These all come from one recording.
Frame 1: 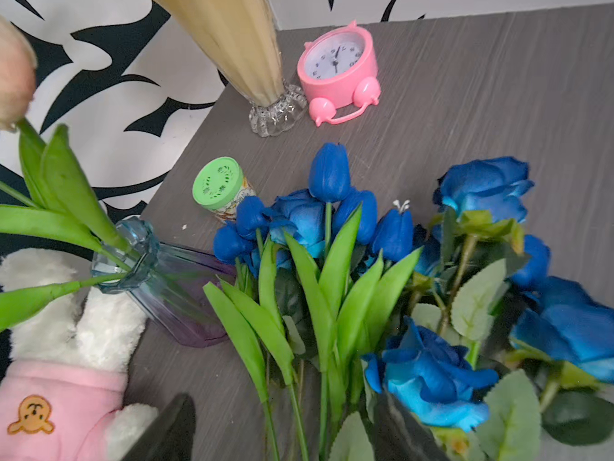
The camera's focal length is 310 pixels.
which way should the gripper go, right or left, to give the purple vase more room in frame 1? right
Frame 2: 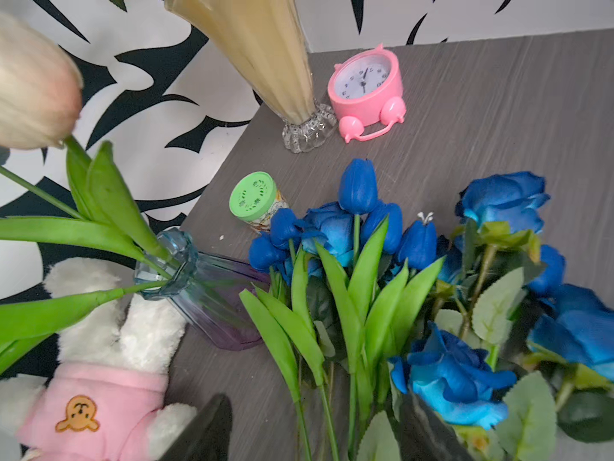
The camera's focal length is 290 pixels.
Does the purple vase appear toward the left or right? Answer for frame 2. left
